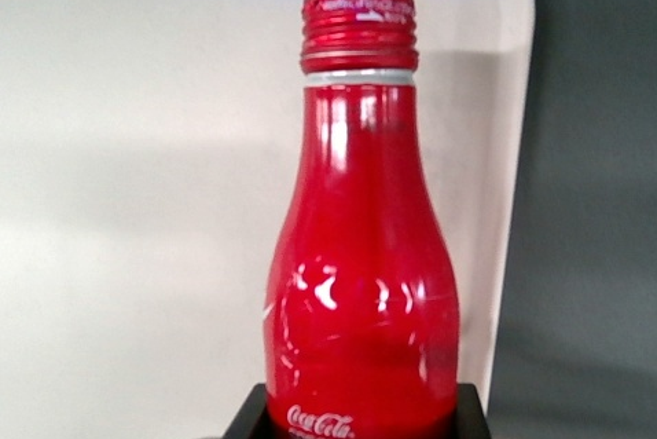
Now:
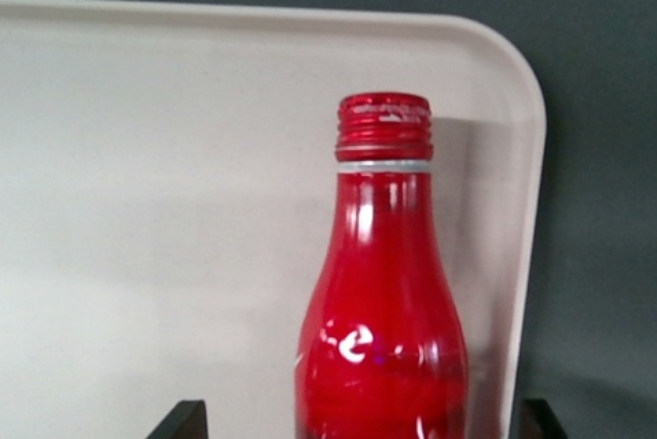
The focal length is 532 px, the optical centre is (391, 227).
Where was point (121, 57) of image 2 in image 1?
out of view
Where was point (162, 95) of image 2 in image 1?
out of view
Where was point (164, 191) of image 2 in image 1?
[147, 99]
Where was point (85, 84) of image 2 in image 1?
out of view
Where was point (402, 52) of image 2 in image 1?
out of view
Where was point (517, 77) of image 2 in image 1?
out of view
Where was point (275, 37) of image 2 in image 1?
out of view
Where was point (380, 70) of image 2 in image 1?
out of view
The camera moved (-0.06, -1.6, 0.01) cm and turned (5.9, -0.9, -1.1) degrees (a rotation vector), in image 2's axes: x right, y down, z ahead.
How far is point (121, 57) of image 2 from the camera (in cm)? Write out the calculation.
Match in image 1: out of view, so can't triangulate
Estimated depth ≈ 20.9 cm
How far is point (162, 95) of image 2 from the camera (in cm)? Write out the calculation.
Match in image 1: out of view, so can't triangulate
Estimated depth ≈ 20.7 cm
